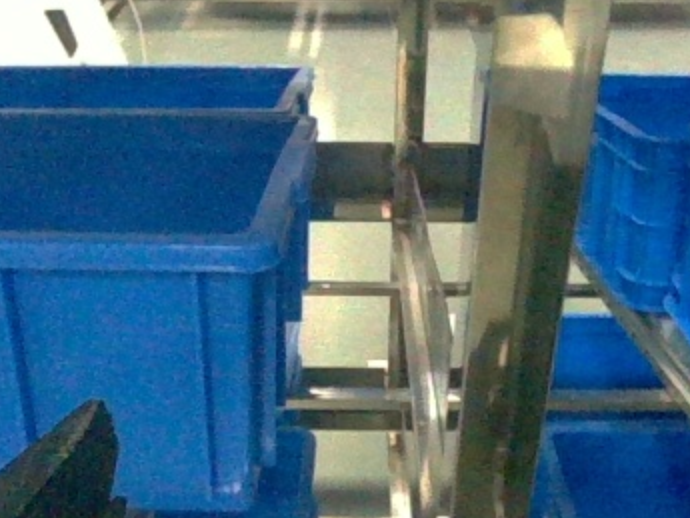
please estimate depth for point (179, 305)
0.431 m.

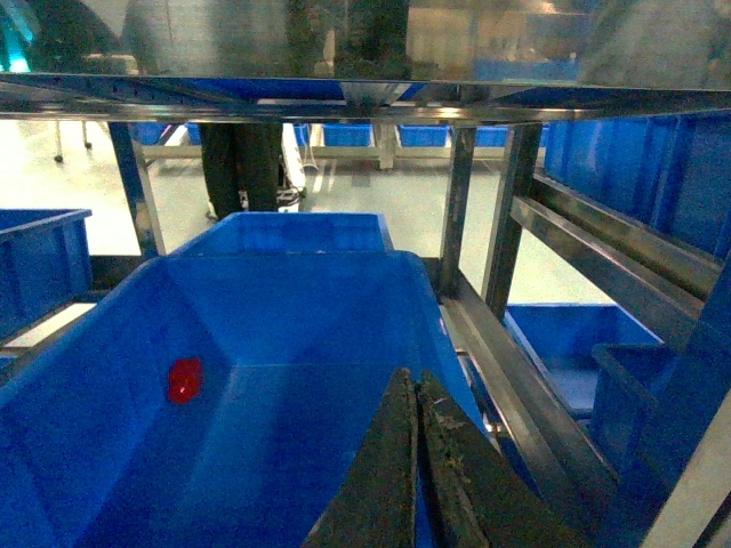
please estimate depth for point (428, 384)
0.092 m.

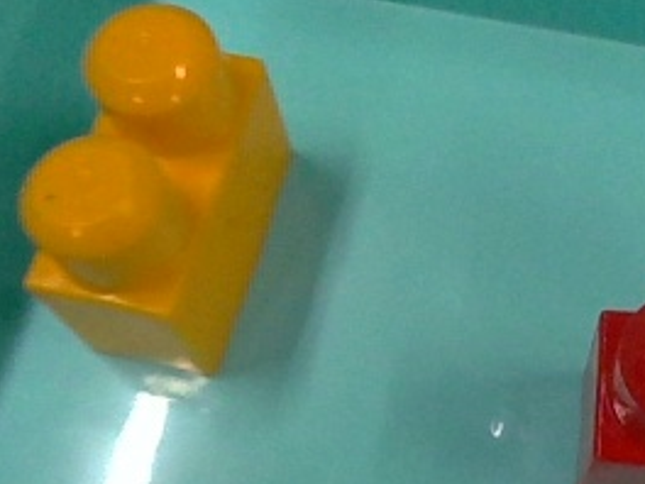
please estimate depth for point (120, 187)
0.200 m.

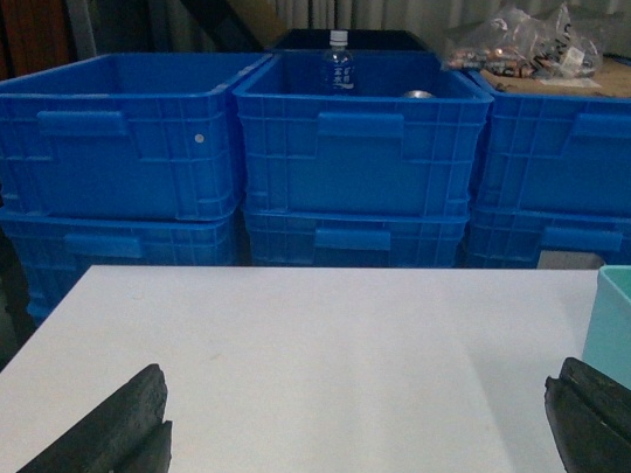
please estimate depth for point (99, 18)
0.882 m.

